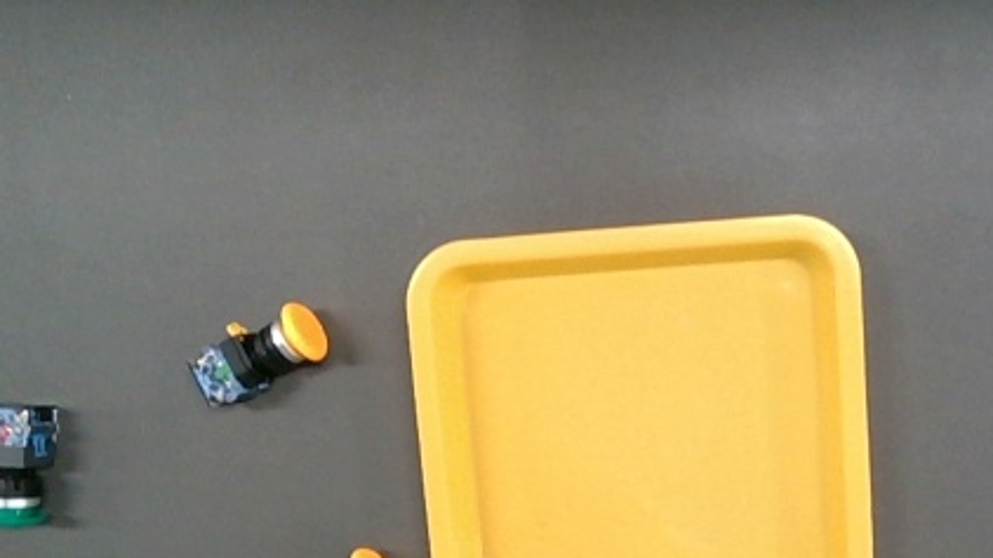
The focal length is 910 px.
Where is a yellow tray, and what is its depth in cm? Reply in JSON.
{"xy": [643, 396], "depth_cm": 56.3}
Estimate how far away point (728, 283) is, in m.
0.551
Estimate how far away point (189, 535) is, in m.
0.603
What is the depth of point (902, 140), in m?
0.537
